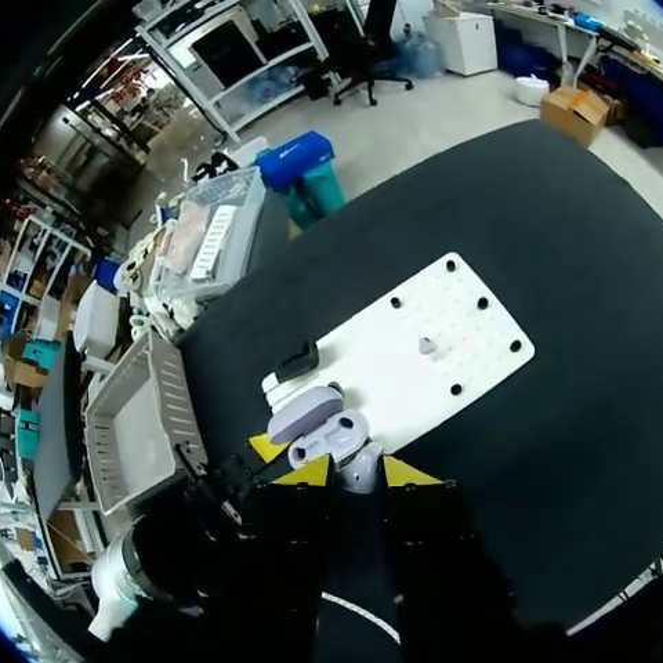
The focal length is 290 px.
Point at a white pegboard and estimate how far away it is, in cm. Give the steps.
Pixel: (399, 386)
Endpoints: (358, 312), (436, 426)
Apparent size = √((436 - 358)² + (426 - 312)²) = 138 px
Actual size ≈ 16.0 cm
Depth = focal length × actual size / apparent size = 290 × 16.0 / 138 = 33.6 cm
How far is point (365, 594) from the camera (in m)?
0.258
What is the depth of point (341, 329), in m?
0.351
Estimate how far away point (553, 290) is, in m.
0.287
